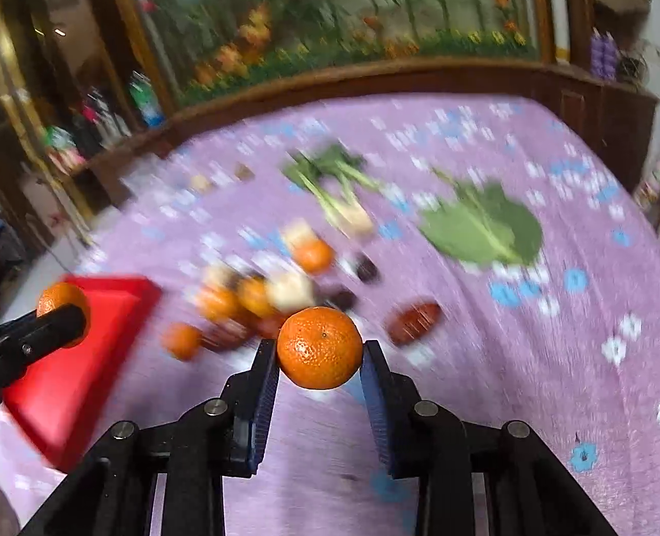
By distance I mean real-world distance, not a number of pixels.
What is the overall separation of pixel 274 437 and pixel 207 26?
1.56 meters

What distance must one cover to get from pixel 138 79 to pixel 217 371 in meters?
1.59

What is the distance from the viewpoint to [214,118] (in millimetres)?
1294

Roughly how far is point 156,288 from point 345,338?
0.28m

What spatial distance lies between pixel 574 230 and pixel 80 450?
54.3 cm

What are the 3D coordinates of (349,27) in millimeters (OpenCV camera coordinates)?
(93, -1002, 1022)

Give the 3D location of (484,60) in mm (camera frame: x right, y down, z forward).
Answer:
(638, -835, 950)

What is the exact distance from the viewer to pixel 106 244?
0.46 meters

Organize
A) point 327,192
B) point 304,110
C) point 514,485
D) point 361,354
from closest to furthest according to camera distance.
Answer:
point 514,485 → point 361,354 → point 327,192 → point 304,110

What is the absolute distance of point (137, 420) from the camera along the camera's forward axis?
213 millimetres

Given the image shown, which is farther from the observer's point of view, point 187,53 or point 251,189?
point 187,53

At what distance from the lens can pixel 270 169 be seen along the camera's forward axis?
0.48 m

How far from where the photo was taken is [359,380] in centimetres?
21.3

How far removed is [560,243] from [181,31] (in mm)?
1635

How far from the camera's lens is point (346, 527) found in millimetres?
140

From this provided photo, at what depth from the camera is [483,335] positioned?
211 millimetres

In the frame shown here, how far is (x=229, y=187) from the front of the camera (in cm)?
47.7

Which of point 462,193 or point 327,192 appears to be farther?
point 327,192

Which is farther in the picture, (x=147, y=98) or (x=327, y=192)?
(x=147, y=98)

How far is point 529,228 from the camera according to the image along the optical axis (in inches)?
10.69

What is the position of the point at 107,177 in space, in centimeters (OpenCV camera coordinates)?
(-127.7, -52.2, 141.9)

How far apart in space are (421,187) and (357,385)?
0.25 m

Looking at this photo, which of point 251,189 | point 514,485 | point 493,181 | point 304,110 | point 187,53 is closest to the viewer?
point 514,485
